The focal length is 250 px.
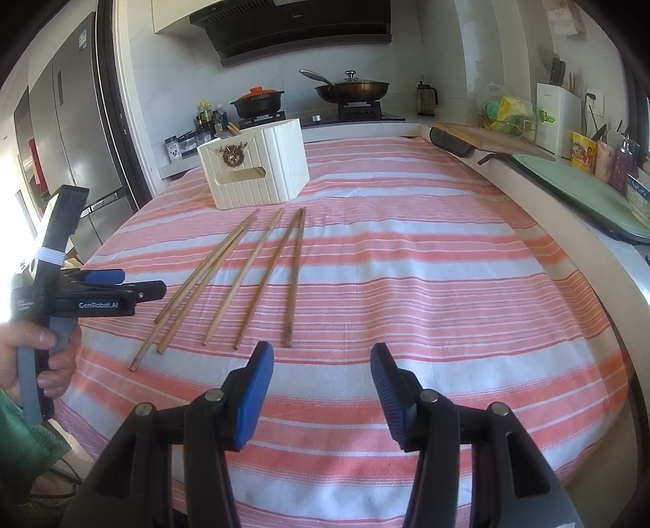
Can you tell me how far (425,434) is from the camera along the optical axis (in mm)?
61

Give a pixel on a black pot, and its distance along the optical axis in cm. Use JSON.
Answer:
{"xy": [258, 102], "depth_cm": 84.1}

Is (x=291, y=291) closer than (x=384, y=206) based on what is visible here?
Yes

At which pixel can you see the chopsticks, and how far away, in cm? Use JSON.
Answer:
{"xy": [242, 275], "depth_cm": 24.8}

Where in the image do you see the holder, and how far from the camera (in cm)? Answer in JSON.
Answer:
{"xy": [256, 167], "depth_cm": 34.1}

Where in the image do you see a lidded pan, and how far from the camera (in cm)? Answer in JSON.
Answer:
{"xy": [351, 89], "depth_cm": 75.0}

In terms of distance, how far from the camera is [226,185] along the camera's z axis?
374 mm

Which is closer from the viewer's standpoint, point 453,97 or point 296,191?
point 296,191

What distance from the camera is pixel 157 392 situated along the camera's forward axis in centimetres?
15.1

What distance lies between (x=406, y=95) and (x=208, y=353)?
1.448 meters

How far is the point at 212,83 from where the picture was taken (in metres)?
0.986

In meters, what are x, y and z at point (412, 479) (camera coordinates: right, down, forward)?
(0.050, 0.107, 0.096)

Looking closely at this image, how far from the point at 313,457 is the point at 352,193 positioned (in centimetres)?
35.0

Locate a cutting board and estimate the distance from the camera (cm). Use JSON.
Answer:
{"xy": [483, 138], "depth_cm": 37.7}

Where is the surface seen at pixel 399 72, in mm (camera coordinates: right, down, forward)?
(419, -1101, 925)

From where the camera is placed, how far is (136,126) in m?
0.623

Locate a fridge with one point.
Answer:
(77, 134)

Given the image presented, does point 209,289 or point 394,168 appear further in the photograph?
point 394,168

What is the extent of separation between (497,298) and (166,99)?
4.414 ft

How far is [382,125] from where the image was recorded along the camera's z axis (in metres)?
0.689

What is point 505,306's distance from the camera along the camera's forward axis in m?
0.170

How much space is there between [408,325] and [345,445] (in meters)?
0.097

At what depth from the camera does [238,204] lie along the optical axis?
0.394 metres
